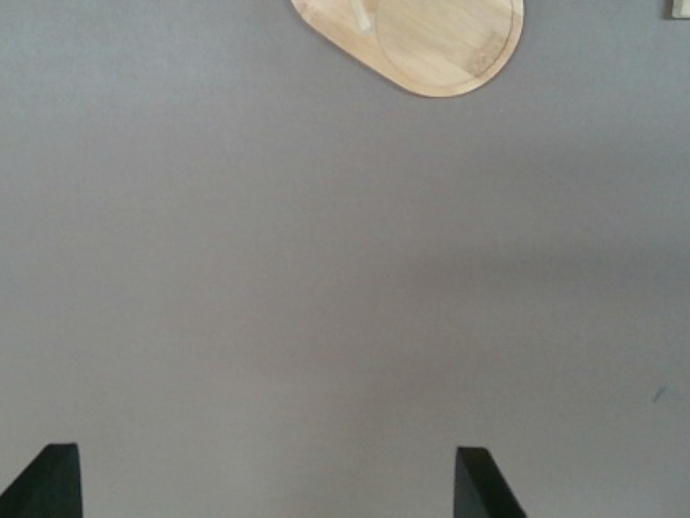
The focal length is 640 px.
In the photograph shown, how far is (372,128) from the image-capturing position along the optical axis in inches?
23.20

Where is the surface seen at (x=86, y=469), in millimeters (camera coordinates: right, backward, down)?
(-282, -680, 229)

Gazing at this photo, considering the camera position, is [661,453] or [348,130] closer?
[348,130]

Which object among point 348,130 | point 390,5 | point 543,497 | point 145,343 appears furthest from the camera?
point 543,497

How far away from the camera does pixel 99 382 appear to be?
65.3 cm

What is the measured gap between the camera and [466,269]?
24.59 inches

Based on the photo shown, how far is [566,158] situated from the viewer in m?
0.598

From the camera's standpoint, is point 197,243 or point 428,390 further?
point 428,390

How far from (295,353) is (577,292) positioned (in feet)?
0.930

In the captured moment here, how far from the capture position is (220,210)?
60.8cm

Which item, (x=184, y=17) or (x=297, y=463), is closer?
(x=184, y=17)

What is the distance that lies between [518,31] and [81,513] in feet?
1.740

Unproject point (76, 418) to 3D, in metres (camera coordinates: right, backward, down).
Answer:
(-0.287, -0.664, 0.170)

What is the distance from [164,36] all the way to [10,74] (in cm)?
15.3

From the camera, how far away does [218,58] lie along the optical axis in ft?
1.875

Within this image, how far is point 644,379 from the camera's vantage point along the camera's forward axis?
656 millimetres

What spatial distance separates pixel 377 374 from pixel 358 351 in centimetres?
3.2

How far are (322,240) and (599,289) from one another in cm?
27.3

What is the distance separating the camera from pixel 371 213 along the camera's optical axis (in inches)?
24.01

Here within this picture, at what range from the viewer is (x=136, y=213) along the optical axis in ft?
1.994

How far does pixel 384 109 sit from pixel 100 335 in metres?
0.363

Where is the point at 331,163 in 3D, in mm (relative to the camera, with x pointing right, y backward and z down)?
(-13, -597, -91)

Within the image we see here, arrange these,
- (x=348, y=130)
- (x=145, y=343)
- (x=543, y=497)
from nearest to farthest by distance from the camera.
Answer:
1. (x=348, y=130)
2. (x=145, y=343)
3. (x=543, y=497)
